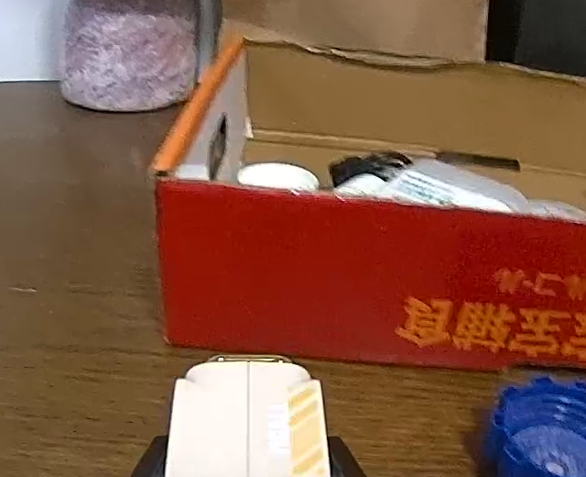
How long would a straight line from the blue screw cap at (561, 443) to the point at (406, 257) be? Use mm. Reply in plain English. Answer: Taking depth into account, the blue screw cap at (561, 443) and the point at (406, 257) are 83 mm apart.
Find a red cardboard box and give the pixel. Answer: (483, 287)
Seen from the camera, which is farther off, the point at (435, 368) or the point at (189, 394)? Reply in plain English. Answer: Between the point at (435, 368) and the point at (189, 394), the more distant from the lens is the point at (435, 368).
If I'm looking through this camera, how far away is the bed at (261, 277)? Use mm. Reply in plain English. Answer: I can't answer that: there isn't a bed in the photo.
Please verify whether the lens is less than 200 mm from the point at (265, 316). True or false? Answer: False.
